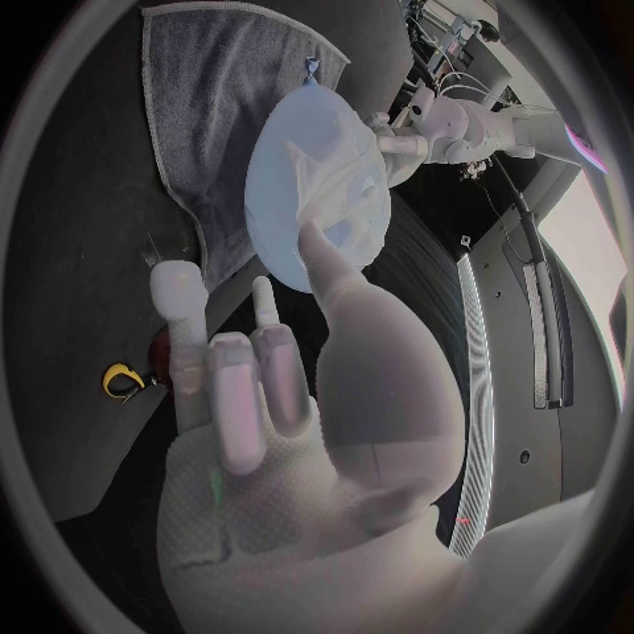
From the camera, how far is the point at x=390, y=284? Roughly 1.13 metres from the viewpoint.
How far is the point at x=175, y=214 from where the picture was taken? It's about 0.14 metres away.
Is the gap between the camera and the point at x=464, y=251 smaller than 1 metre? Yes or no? no
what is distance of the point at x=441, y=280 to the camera Somewhere near 1.55 metres.
